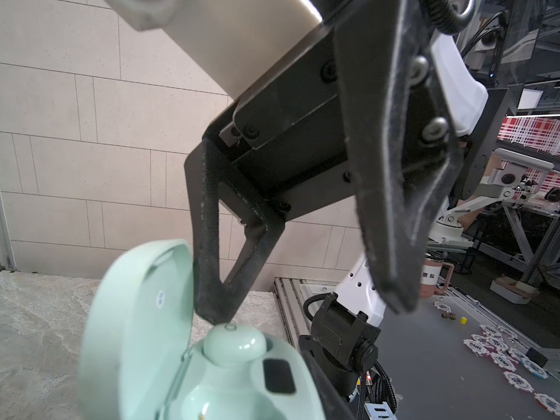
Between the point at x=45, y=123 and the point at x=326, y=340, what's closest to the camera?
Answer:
the point at x=326, y=340
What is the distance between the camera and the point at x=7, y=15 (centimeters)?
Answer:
43.2 cm
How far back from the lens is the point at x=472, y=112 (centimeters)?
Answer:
33.7 cm
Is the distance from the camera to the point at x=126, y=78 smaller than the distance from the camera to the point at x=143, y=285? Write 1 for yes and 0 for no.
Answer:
0
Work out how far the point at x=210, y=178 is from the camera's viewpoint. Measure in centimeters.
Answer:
11.3 cm
